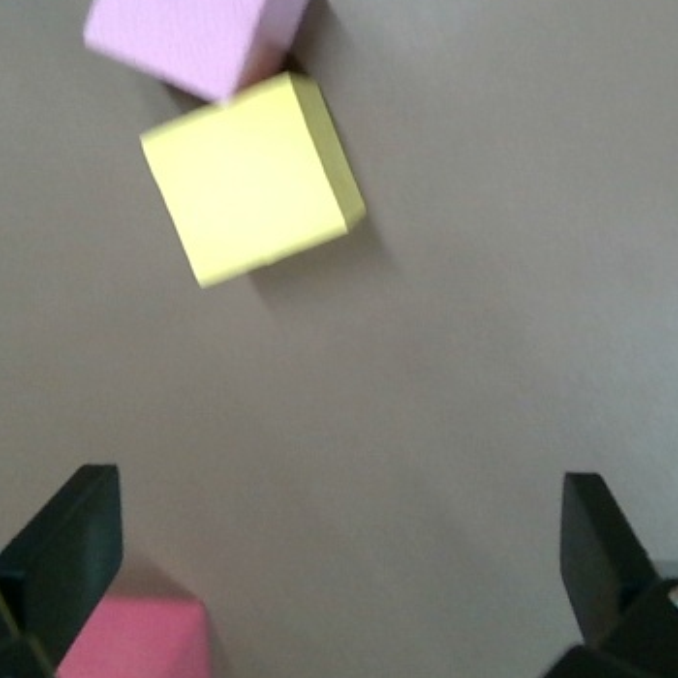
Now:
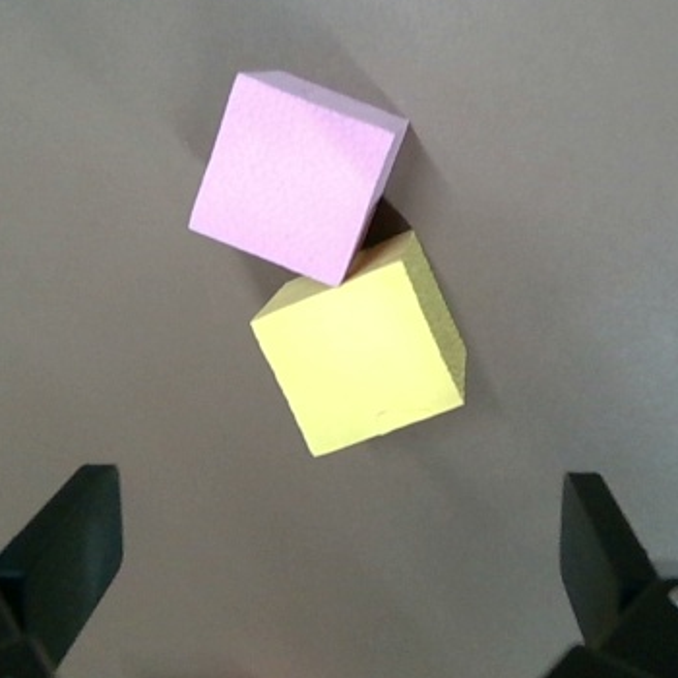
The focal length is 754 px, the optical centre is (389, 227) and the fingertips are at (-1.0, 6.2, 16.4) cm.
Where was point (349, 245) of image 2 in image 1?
[236, 56]
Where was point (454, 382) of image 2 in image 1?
[341, 212]
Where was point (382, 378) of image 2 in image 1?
[269, 202]
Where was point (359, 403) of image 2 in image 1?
[247, 231]
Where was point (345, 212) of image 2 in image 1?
[234, 23]
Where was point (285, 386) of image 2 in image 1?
[173, 208]
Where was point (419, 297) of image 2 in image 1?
[308, 123]
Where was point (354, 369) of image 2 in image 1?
[241, 192]
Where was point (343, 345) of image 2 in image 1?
[231, 166]
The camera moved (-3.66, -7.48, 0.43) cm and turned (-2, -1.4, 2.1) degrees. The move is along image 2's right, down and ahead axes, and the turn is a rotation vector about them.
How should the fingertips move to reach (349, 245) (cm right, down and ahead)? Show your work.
In image 1: (236, 56)
Lens distortion: small
Corrected for the turn = (236, 56) rotated by (2, 1.4, -2.1) degrees = (247, 34)
Parallax in y = 34 − 245 = -211 px
Pixels from centre = 34 − 227 = -193 px
Depth = (focal length × move down − pixels from centre × move ahead) / parallax = (754 × (-7.48) − (-193) × 0.43) / (-211) = (-5639.92 − (-82.99)) / (-211) = -5556.93 / (-211) = 26.3 cm
Right of the camera = (x − centre x) × depth / focal length = (349 − 389) × 26.3 / 754 = -1.4 cm
Down from the camera = (y − centre y) × depth / focal length = (245 − 227) × 26.3 / 754 = 0.6 cm
Offset = (right, down, depth) − fingertips = (-1.4, 0.6, 26.3) − (-1.0, 6.2, 16.4) = (-0.4, -5.6, 9.9) cm
Between the fingers? no
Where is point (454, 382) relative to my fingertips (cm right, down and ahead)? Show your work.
In image 1: (341, 212)
Lens distortion: small
Corrected for the turn = (341, 212) rotated by (2, 1.4, -2.1) degrees = (358, 187)
Parallax in y = 187 − 382 = -195 px
Pixels from centre = 187 − 227 = -40 px
Depth = (focal length × move down − pixels from centre × move ahead) / parallax = (754 × (-7.48) − (-40) × 0.43) / (-195) = (-5639.92 − (-17.2)) / (-195) = -5622.72 / (-195) = 28.8 cm
Right of the camera = (x − centre x) × depth / focal length = (454 − 389) × 28.8 / 754 = 2.5 cm
Down from the camera = (y − centre y) × depth / focal length = (382 − 227) × 28.8 / 754 = 5.9 cm
Offset = (right, down, depth) − fingertips = (2.5, 5.9, 28.8) − (-1.0, 6.2, 16.4) = (3.5, -0.3, 12.4) cm
Between the fingers? no
